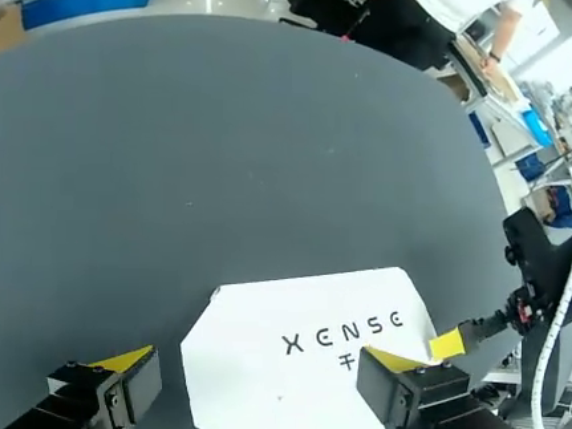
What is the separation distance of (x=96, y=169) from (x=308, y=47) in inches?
16.07

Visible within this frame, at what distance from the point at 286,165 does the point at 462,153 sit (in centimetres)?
44.1

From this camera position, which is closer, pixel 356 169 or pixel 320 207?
pixel 320 207

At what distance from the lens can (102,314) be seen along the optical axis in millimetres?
198

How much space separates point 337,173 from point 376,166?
0.073m

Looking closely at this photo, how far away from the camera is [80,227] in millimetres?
217

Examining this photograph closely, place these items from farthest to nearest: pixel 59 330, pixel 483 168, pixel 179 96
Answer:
pixel 483 168, pixel 179 96, pixel 59 330

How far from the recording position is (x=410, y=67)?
585 millimetres

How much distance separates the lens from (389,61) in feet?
1.793

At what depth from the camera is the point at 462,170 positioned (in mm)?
490

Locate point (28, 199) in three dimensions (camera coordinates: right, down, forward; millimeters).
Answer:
(-269, -29, 203)

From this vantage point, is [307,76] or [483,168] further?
[483,168]

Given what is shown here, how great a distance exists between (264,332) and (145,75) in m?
0.349

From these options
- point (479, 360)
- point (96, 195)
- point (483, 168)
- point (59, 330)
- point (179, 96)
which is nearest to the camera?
point (59, 330)

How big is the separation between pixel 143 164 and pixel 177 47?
221 millimetres

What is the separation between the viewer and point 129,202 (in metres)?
0.245

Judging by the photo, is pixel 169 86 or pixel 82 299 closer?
pixel 82 299

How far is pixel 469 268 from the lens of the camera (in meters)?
0.396

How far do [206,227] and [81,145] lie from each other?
0.583 feet

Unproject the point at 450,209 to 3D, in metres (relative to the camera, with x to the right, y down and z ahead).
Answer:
(0.284, -0.019, 0.424)

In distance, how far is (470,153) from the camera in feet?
1.764

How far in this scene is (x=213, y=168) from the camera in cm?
29.1

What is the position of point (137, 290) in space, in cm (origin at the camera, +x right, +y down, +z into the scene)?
(-13.3, 6.5, 21.9)
